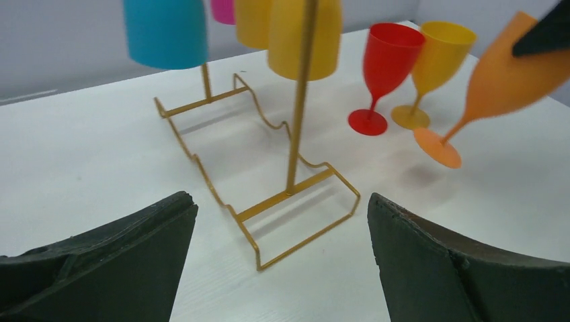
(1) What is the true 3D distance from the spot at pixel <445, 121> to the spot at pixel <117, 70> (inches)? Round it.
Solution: 27 inches
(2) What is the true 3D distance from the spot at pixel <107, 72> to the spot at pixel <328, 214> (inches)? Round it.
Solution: 21 inches
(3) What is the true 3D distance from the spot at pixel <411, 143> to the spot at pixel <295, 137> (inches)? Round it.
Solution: 12 inches
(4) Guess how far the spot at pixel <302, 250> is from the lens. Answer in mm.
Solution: 369 millimetres
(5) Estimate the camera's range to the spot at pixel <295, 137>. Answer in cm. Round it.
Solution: 30 centimetres
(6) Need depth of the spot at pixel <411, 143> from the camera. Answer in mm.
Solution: 514 millimetres
